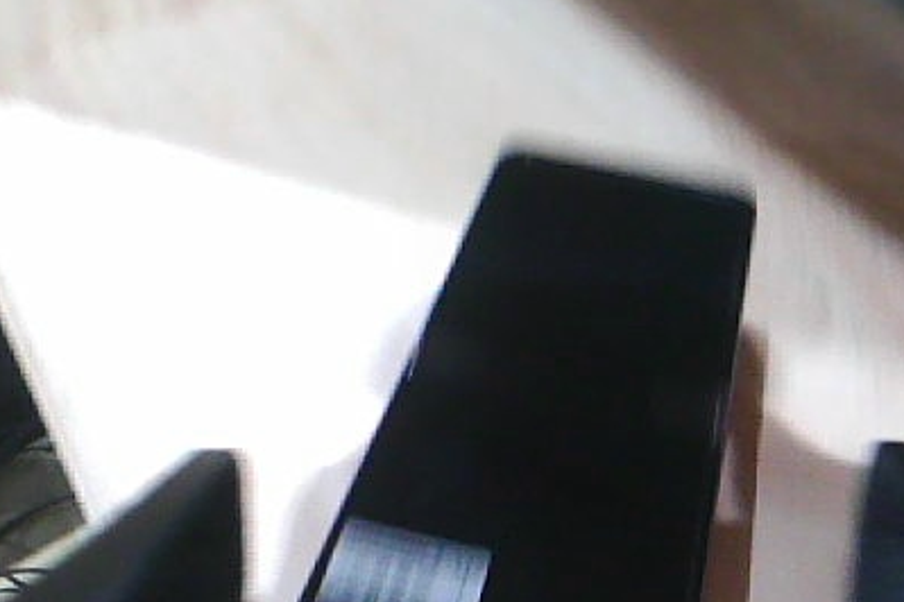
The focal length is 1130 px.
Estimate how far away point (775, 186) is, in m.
0.34
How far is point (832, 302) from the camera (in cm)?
30.3
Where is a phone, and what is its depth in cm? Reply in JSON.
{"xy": [544, 431], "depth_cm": 25.4}
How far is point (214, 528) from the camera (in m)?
0.11
